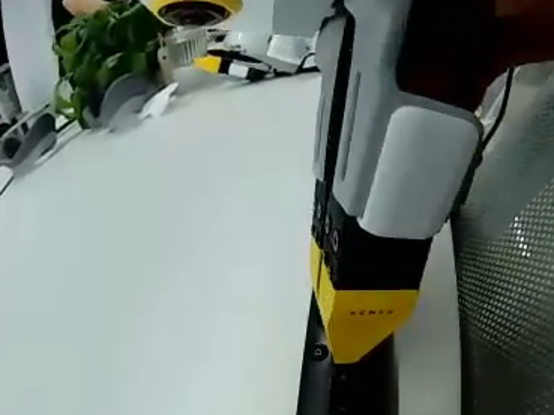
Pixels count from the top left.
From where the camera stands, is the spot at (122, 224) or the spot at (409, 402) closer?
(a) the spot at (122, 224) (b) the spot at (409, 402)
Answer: (b)
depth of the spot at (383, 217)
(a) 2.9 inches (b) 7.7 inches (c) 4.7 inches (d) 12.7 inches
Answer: (a)
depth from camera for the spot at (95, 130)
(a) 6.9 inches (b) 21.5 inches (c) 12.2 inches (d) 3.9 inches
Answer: (b)
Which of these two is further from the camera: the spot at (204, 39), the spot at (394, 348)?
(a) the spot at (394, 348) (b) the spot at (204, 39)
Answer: (b)
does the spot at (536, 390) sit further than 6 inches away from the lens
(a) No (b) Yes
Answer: (a)
